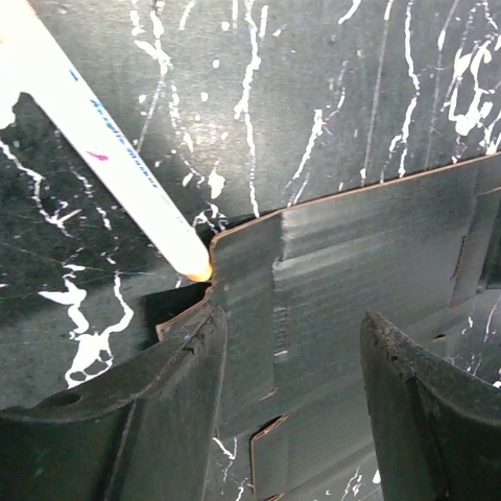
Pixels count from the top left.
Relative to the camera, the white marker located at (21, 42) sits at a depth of 4.2 inches.
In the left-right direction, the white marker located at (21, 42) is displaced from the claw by 2.5 inches left.
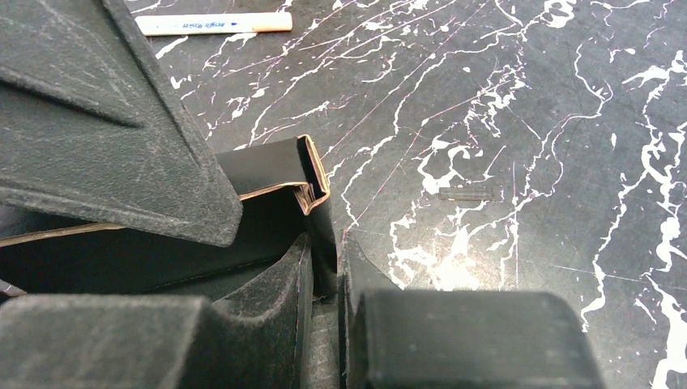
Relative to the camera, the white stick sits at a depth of 10.5 inches.
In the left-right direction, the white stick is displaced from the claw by 3.2 inches left.
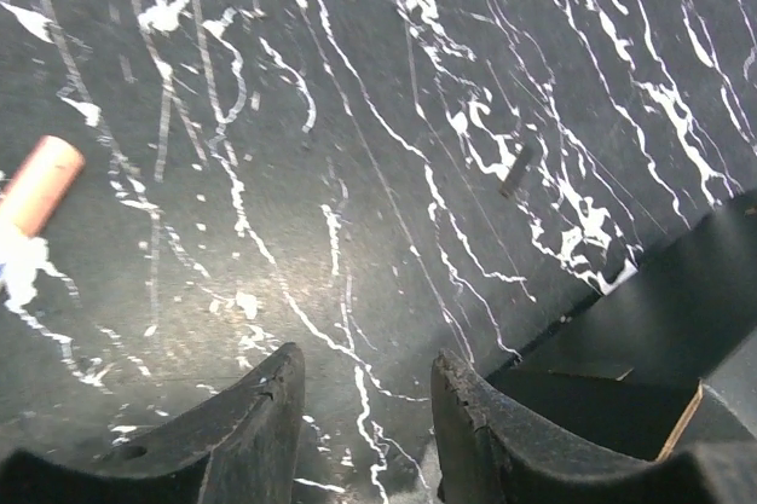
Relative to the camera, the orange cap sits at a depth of 6.1 inches.
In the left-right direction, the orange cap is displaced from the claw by 3.9 inches left.
